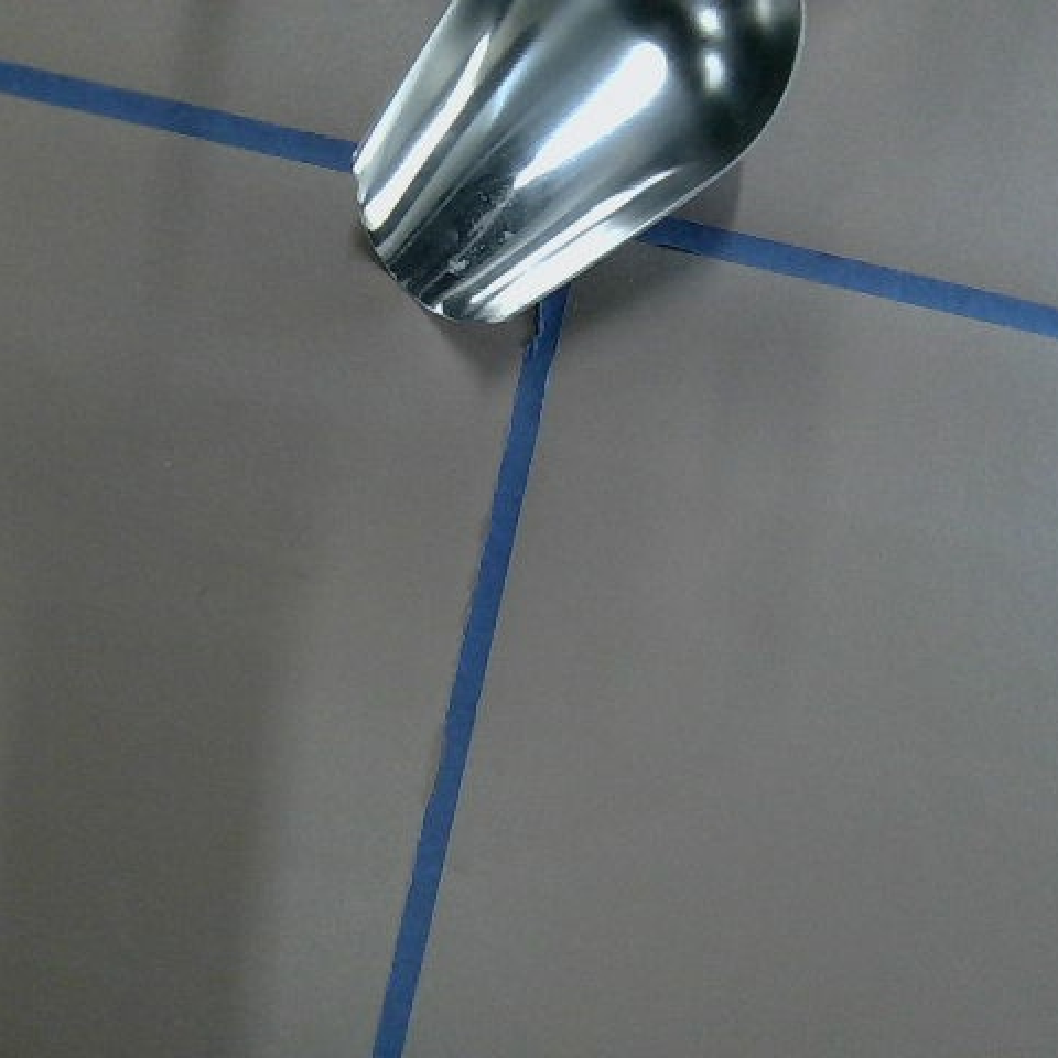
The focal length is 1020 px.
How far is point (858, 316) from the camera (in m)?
0.348
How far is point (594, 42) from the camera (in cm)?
30.8
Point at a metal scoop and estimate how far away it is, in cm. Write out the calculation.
Pixel: (558, 144)
Edges: (353, 162), (737, 162)
Size in the image = 737 - 353 = 384 px
True size ≈ 11.9 cm
Distance from the camera = focal length · true size / size in the image = 1020 · 11.9 / 384 = 31.6 cm
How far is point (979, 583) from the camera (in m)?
0.356
